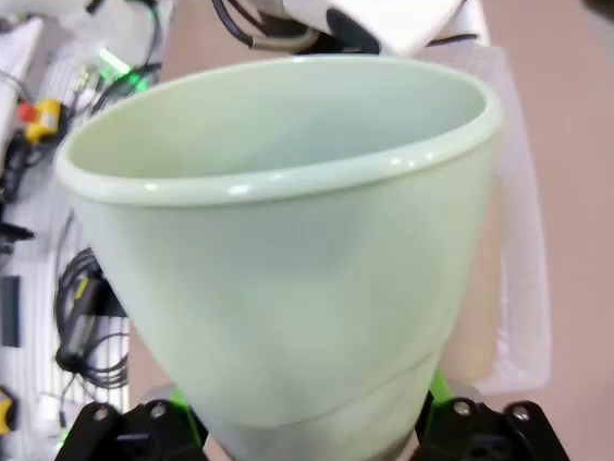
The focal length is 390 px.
How far does the camera sit from pixel (x=98, y=296)?
22.5 inches
depth from camera for pixel (x=15, y=446)
23.2 inches
I want the depth gap: how far behind pixel (x=341, y=176) is pixel (x=7, y=119)?
26.0 inches
need distance pixel (x=559, y=428) to pixel (x=203, y=38)
24.7 inches
Less than 8 inches between the lens and pixel (x=610, y=390)? True or false?
false
How do pixel (x=559, y=428) and pixel (x=203, y=38) compare, which is closer to the camera?
pixel (x=559, y=428)
